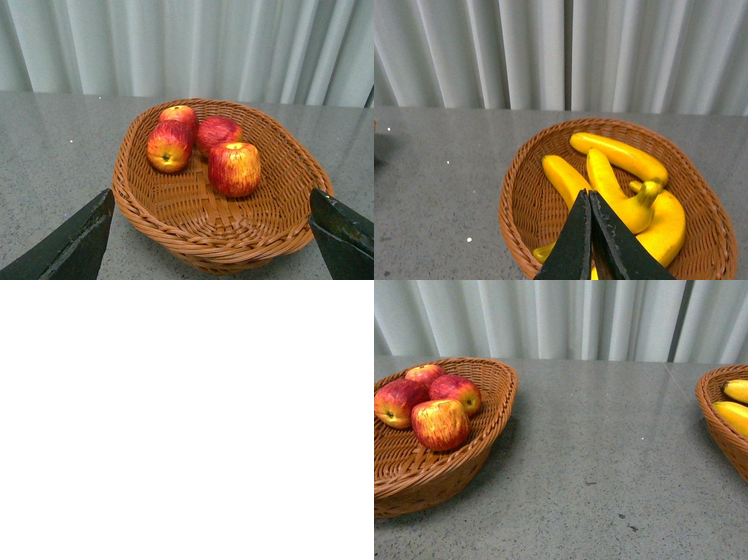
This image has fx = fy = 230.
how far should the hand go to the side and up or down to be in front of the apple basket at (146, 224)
Left by 1.6 inches and down by 3.2 inches.
